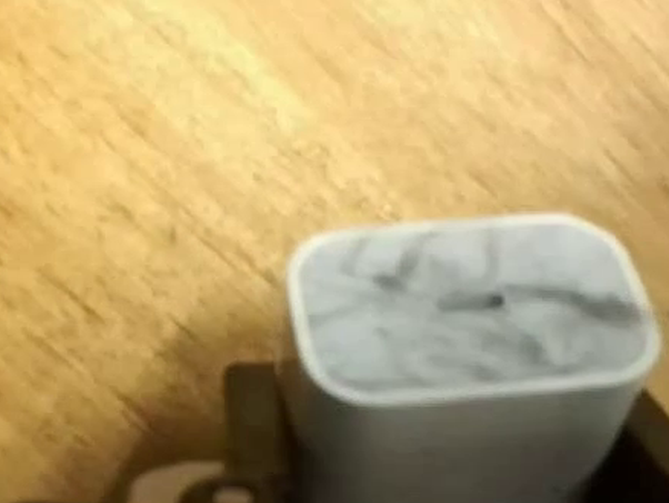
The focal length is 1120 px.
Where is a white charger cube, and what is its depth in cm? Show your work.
Pixel: (475, 340)
Edges: (289, 409), (647, 376)
Apparent span = sqrt((647 - 289)^2 + (409 - 376)^2) = 360 px
True span ≈ 4.1 cm
Distance = focal length * true span / apparent span = 1120 * 4.1 / 360 = 12.8 cm
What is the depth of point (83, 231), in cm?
20.9
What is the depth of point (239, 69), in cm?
21.7
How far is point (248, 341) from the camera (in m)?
0.211
